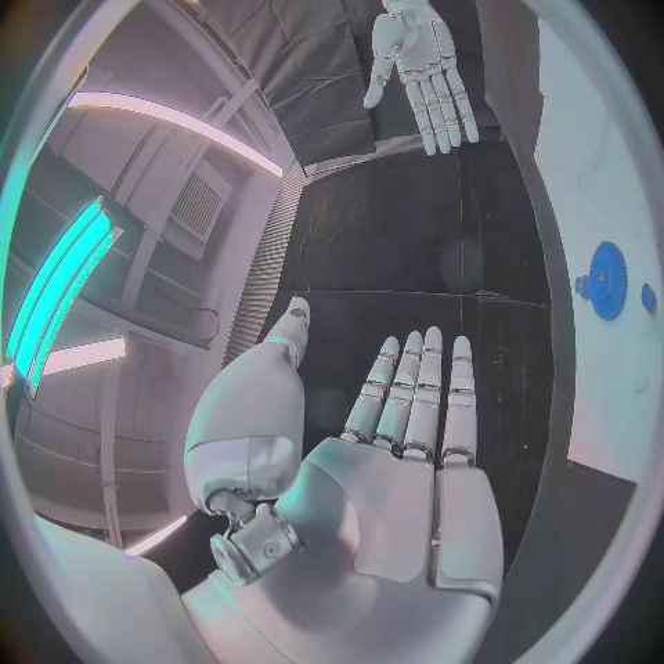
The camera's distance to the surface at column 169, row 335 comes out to 1.2 meters.
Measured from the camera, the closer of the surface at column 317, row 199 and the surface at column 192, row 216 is the surface at column 317, row 199.
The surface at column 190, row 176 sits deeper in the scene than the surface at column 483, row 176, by 0.6 meters.
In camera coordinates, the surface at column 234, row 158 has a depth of 1.6 meters.
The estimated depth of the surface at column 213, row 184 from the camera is 1.4 meters.
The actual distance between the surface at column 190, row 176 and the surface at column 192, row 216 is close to 0.3 meters.
